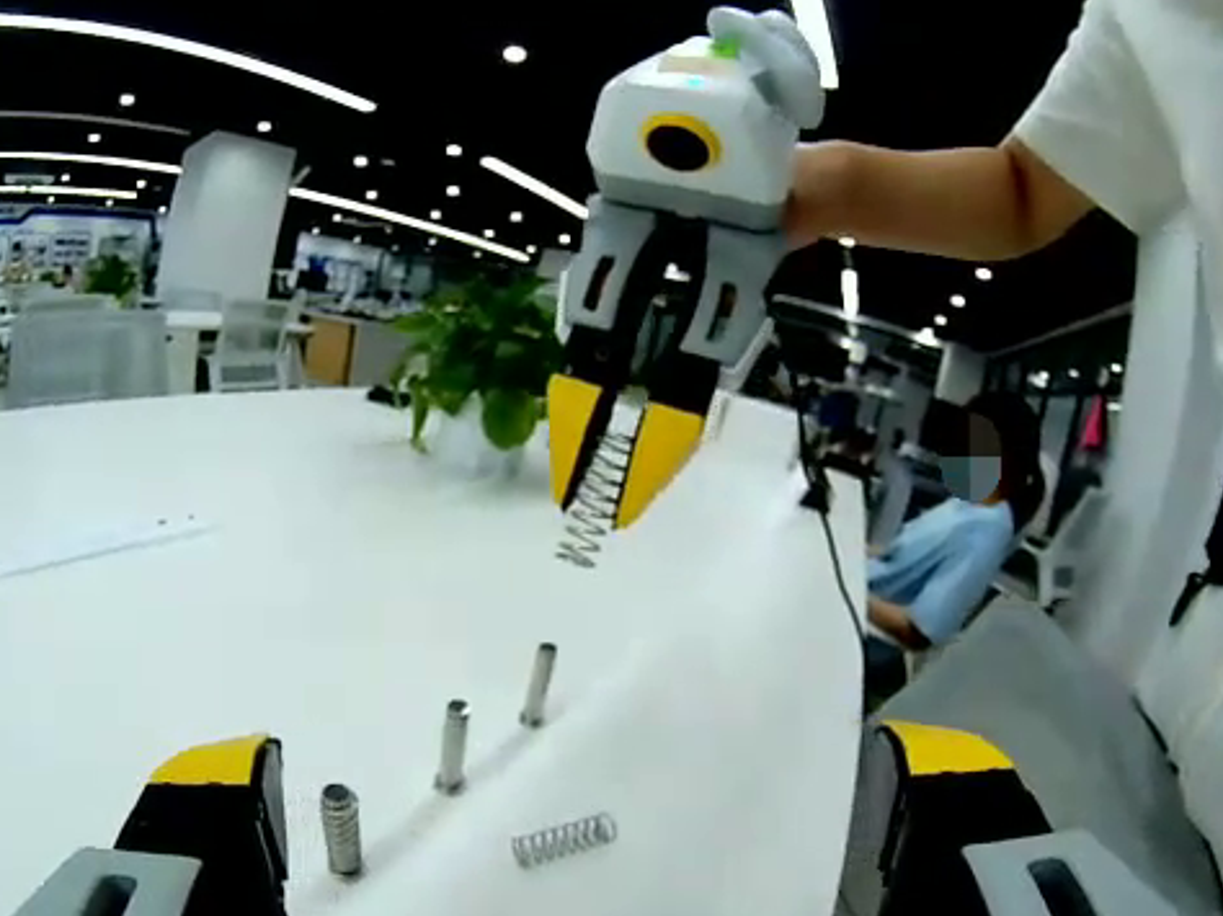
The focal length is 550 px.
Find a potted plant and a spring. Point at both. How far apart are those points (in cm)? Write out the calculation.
Potted plant: at (483, 354), depth ~ 72.2 cm
Spring: at (592, 832), depth ~ 24.4 cm
Offset in the image plane ~ 38.1 cm
Depth offset = 72.2 - 24.4 = 47.8 cm
Total distance = sqrt(offset in the image plane**2 + depth offset**2) = sqrt(38.1**2 + 47.8**2) = 61.1 cm
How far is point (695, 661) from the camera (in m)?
0.434
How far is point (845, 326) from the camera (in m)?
5.042
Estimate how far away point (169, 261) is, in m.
4.015
